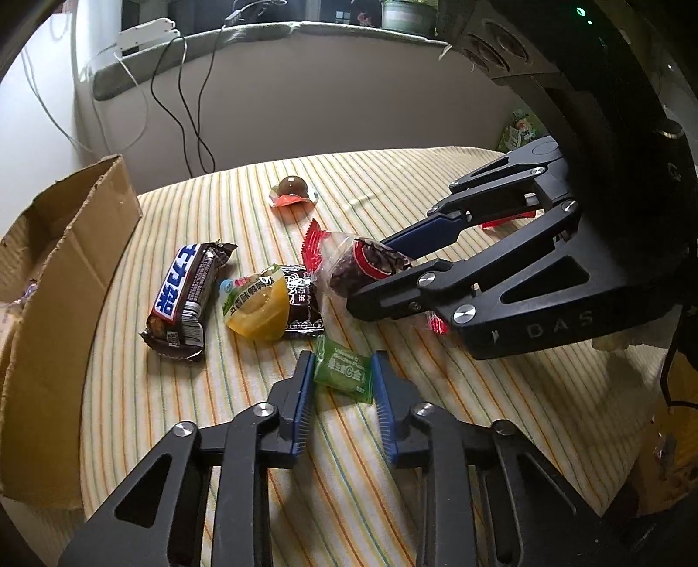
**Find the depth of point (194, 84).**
339 mm

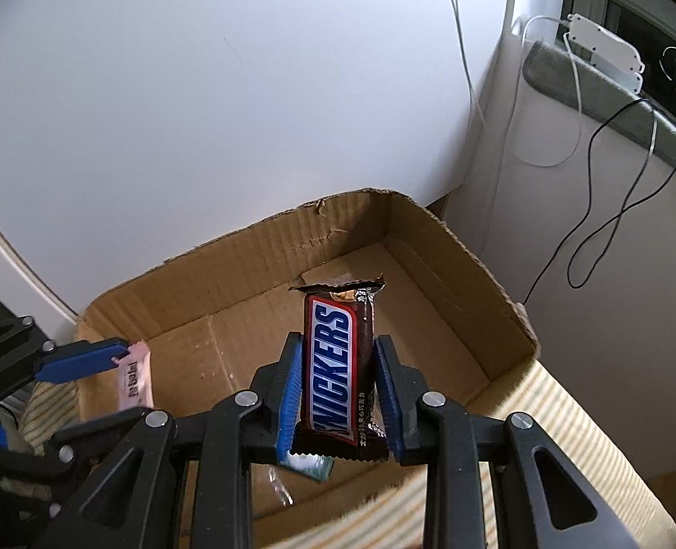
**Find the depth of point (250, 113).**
201 mm

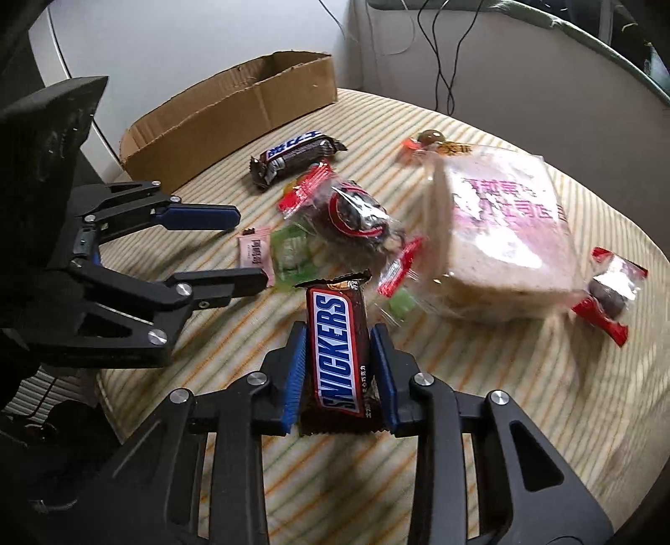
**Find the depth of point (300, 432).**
102 mm

